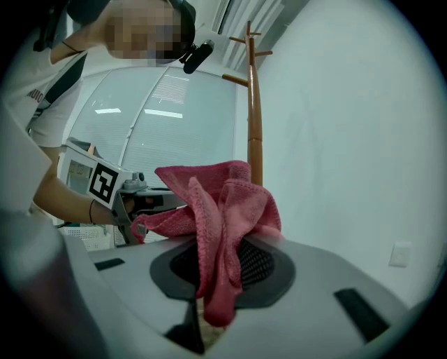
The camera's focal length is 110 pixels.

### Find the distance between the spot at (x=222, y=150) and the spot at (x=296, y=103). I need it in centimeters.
77.2

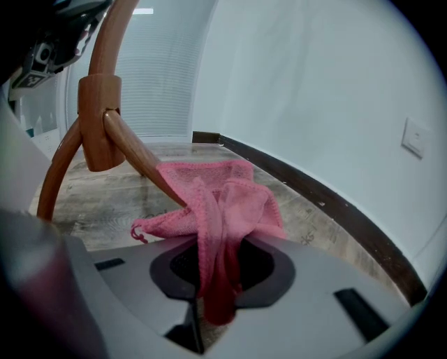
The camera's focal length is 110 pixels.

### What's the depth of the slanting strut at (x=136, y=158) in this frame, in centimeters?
8.6

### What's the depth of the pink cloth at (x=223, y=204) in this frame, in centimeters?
9.2

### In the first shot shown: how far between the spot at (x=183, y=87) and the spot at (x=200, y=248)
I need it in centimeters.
160.4

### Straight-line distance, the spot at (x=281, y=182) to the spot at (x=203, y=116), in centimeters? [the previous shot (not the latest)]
101.1

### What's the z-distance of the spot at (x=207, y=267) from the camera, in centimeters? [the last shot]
6.9

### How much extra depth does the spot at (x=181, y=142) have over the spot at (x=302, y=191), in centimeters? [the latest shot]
39.8

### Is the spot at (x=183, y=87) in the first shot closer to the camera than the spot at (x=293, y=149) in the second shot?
No.

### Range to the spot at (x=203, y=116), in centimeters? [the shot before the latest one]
104.8

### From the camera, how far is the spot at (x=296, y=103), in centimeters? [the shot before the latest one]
62.0

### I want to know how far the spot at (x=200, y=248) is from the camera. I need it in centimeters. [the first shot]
7.6

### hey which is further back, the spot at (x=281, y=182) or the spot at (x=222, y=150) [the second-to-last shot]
spot at (x=222, y=150)

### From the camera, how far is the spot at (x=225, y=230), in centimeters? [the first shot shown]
9.2

